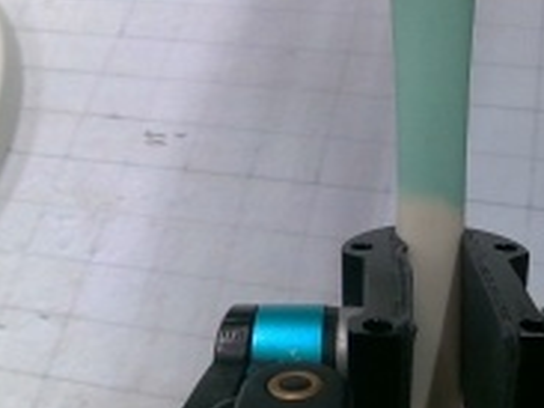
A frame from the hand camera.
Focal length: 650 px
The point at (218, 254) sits twenty-two centimetres from the camera.
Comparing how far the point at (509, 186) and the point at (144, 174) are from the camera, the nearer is the point at (509, 186).
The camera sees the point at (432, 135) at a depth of nine centimetres.
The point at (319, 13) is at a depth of twenty-six centimetres.
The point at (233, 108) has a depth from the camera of twenty-five centimetres.
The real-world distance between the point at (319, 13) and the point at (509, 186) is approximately eleven centimetres.
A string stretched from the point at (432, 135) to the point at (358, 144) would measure thirteen centimetres.
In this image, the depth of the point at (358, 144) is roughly twenty-three centimetres.
